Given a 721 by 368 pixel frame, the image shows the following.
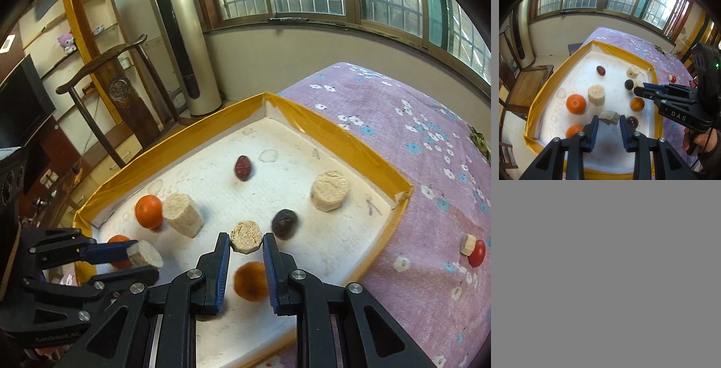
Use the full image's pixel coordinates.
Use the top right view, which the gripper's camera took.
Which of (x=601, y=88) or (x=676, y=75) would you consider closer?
(x=601, y=88)

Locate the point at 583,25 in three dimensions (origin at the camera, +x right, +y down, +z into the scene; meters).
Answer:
(-0.363, -1.021, 0.883)

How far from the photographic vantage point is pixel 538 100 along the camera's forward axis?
101 millimetres

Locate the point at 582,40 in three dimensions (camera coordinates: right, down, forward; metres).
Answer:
(-0.407, -0.879, 1.106)

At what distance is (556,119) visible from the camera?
5.01 inches

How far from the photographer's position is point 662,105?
86 mm

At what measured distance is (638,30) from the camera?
92.1cm

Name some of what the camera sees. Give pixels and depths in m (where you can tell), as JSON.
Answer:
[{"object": "wooden chair", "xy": [528, 83]}, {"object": "pale beige fruit chunk", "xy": [609, 117], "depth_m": 0.106}]

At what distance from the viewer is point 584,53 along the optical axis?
226 mm

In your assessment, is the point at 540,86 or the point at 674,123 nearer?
the point at 674,123

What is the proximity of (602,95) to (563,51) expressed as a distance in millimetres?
1599

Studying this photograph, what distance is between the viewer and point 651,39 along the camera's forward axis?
101.7 cm

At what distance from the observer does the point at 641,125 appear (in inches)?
6.62

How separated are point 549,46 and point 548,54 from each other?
0.214 metres

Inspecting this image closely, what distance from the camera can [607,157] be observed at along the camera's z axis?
0.389 feet

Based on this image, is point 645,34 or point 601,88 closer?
point 601,88

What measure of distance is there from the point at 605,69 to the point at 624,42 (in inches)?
10.94

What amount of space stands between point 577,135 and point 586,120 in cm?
7.3
